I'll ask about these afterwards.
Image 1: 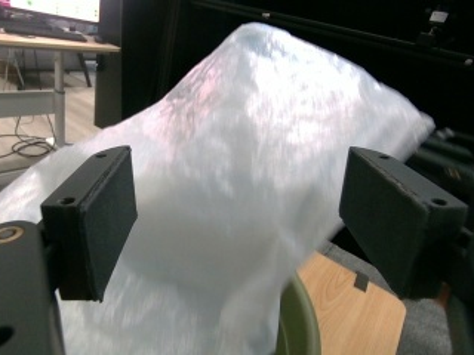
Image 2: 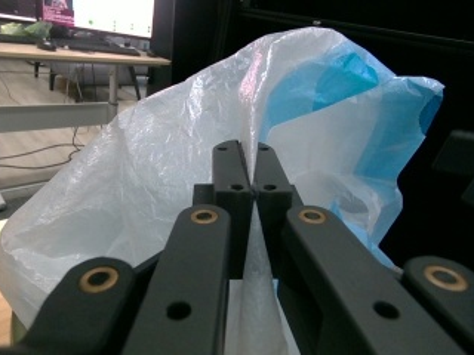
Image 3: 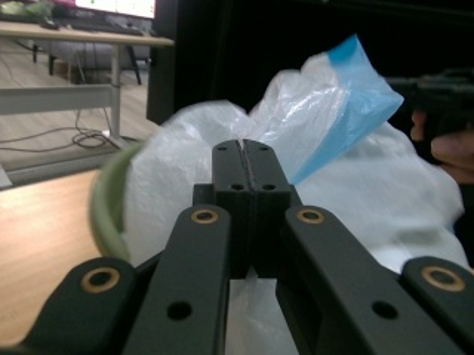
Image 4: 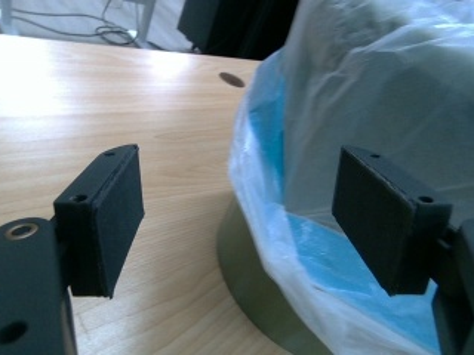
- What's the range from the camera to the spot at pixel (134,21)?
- about 2.28 m
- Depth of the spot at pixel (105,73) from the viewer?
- about 0.40 m
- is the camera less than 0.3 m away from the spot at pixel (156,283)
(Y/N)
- Y
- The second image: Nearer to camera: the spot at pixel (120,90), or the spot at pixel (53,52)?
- the spot at pixel (53,52)
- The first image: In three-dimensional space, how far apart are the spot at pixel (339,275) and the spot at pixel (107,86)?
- about 1.93 m
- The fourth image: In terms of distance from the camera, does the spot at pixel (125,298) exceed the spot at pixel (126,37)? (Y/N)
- N
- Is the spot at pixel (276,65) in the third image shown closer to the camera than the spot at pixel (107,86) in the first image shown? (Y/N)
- Y
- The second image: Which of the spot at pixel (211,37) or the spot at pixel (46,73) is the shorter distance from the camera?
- the spot at pixel (211,37)
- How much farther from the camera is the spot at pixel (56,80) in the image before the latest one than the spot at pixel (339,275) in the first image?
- 2.64 m
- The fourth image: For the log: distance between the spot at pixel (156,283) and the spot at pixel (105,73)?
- about 0.30 m
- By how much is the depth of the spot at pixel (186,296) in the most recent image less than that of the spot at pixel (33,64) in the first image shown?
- 2.59 m
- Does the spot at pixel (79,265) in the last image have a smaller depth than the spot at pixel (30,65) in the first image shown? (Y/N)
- Y
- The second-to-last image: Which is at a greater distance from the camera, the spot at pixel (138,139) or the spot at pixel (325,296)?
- the spot at pixel (138,139)
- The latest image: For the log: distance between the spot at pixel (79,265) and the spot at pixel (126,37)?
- about 2.26 m
